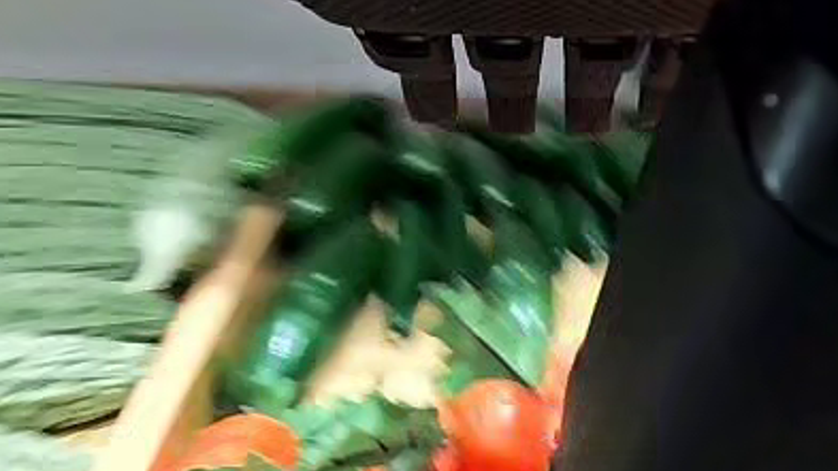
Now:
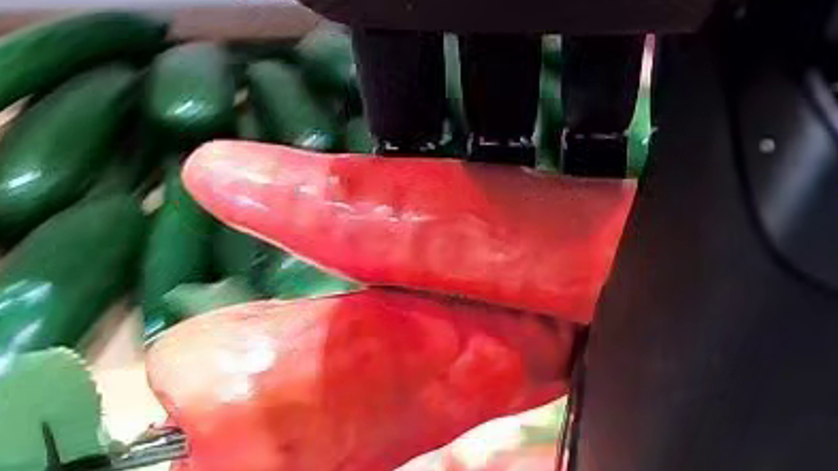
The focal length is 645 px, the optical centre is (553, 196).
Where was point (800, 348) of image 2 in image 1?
on the gripper
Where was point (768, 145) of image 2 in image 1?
on the gripper
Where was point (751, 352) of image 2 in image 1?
on the gripper
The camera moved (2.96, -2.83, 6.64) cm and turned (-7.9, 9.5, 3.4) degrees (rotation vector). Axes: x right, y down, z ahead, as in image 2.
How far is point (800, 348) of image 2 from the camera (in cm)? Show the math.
Same point in image 1: it moves with the camera, so can't triangulate
Depth by eye ~ 5.8 cm
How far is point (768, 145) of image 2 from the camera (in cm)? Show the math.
Same point in image 1: it moves with the camera, so can't triangulate
Depth by eye ~ 5.3 cm
